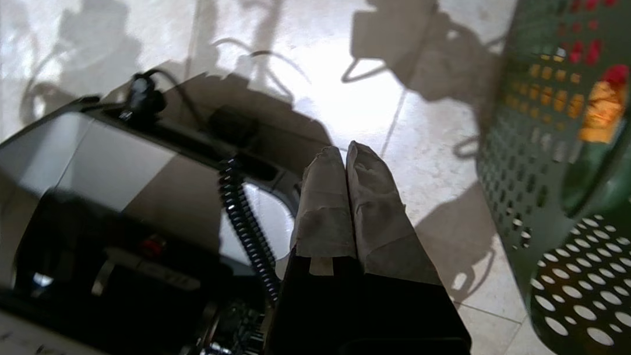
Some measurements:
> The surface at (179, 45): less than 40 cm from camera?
No
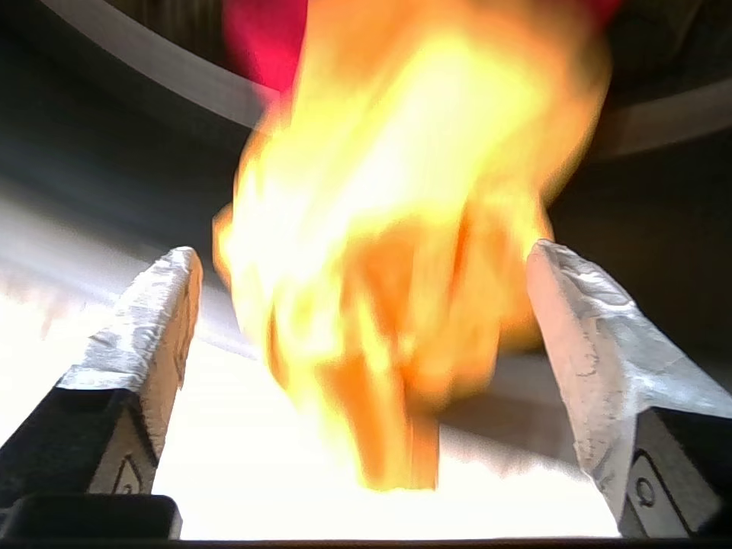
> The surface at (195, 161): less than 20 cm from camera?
No
